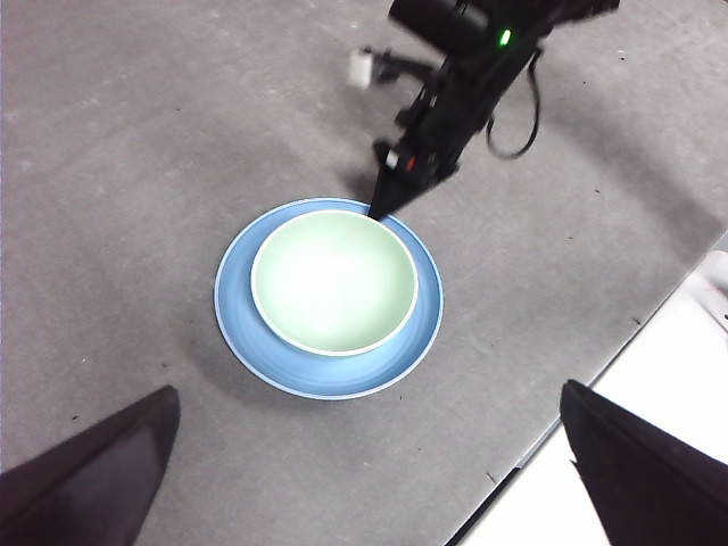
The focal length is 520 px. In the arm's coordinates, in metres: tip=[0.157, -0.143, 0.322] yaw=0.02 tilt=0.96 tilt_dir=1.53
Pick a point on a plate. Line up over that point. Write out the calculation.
Plate: pixel (240, 308)
Going straight down, the gripper lands: below the image
Error right in the image ≈ -0.093 m
Error up in the image ≈ 0.183 m
Image right, in the arm's axes = (cos(yaw), sin(yaw)) = (cos(0.02), sin(0.02)) = (1.000, 0.020)
Image up, in the arm's axes = (-sin(yaw), cos(yaw)) = (-0.020, 1.000)
Move = error right × image right + error up × image up = -0.093 × (1.000, 0.020) + 0.183 × (-0.020, 1.000) = (-0.097, 0.181) m
New position = tip + move = (0.157, -0.143) + (-0.097, 0.181) = (0.060, 0.038) m
Distance to move = √((-0.097)² + 0.181²) = 0.205 m
Lined up before the move (within 0.02 m)? 0.205 ≥ 0.02, so no
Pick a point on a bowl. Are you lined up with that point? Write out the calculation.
Bowl: pixel (332, 281)
Going straight down, the gripper lands: below the image
Error right in the image ≈ -0.015 m
Error up in the image ≈ 0.215 m
Image right, in the arm's axes = (cos(yaw), sin(yaw)) = (cos(0.02), sin(0.02)) = (1.000, 0.020)
Image up, in the arm's axes = (-sin(yaw), cos(yaw)) = (-0.020, 1.000)
Move = error right × image right + error up × image up = -0.015 × (1.000, 0.020) + 0.215 × (-0.020, 1.000) = (-0.019, 0.215) m
New position = tip + move = (0.157, -0.143) + (-0.019, 0.215) = (0.138, 0.072) m
Distance to move = √((-0.019)² + 0.215²) = 0.216 m
Lined up (within 0.02 m)? 0.216 ≥ 0.02, so no
